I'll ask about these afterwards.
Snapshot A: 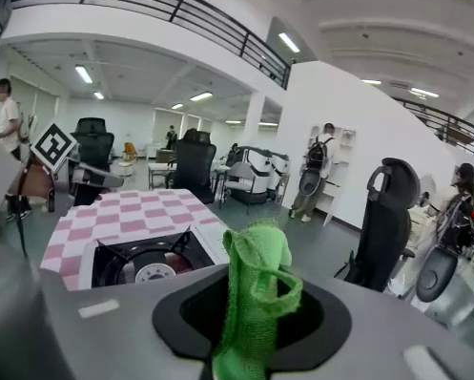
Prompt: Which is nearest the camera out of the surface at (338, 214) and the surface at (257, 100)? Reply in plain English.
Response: The closer one is the surface at (338, 214).

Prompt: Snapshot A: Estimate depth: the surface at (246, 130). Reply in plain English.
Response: The depth is 313 centimetres.

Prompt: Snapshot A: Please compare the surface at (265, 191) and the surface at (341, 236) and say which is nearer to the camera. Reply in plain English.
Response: The surface at (341, 236).

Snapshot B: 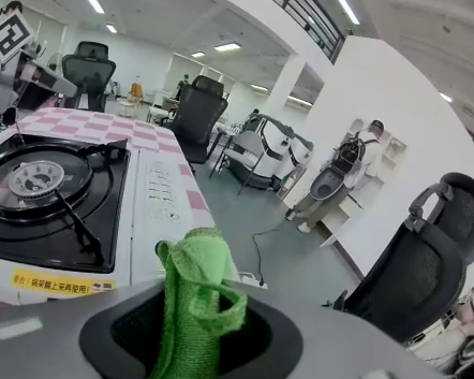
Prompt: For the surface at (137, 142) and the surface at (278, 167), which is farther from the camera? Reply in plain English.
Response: The surface at (278, 167) is further.

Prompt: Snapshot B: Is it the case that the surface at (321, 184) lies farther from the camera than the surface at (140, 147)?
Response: Yes.

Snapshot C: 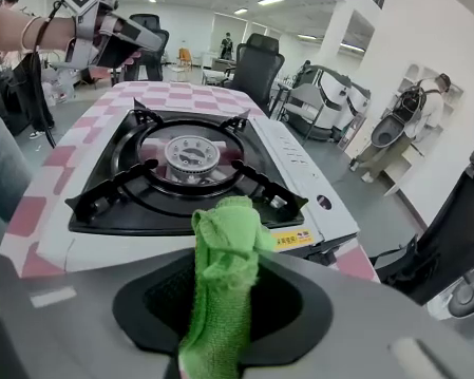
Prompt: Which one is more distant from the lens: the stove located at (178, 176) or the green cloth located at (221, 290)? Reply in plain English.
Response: The stove sits farther back.

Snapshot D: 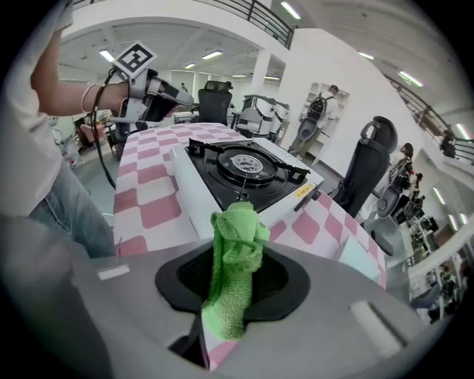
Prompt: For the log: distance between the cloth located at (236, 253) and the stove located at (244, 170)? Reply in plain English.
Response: Best guess: 16 centimetres.

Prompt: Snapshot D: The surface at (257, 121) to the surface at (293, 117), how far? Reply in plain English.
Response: About 127 centimetres, straight-line.

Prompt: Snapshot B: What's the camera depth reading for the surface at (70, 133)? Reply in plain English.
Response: 29 centimetres from the camera.

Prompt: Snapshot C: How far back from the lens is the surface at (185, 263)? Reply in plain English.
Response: About 8 centimetres from the camera.

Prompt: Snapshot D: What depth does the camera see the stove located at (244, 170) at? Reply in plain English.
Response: That's 21 centimetres.

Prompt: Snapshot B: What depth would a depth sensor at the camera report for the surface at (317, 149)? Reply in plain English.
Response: Looks like 289 centimetres.

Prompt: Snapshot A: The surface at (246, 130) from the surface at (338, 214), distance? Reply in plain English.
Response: Approximately 273 centimetres.

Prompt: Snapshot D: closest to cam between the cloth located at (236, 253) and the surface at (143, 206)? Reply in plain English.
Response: That would be the cloth located at (236, 253).

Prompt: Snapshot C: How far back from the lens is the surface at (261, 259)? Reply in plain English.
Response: Estimated at 8 centimetres.

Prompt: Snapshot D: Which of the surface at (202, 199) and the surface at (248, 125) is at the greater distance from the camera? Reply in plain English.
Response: Probably the surface at (248, 125).

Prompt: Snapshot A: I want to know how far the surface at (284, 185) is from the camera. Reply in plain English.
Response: 288 centimetres.

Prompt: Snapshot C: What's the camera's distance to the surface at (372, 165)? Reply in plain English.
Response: 185 centimetres or so.

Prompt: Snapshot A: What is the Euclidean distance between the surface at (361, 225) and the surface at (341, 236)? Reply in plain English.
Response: Estimated: 66 centimetres.

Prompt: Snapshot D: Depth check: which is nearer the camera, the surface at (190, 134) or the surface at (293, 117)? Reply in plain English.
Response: Looks like the surface at (190, 134).

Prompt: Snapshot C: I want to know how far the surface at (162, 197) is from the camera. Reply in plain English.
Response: Its depth is about 13 centimetres.

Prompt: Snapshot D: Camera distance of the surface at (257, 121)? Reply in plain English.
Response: The camera is 213 centimetres from the surface at (257, 121).

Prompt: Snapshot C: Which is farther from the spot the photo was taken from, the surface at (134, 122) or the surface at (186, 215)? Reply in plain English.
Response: The surface at (134, 122), by depth.

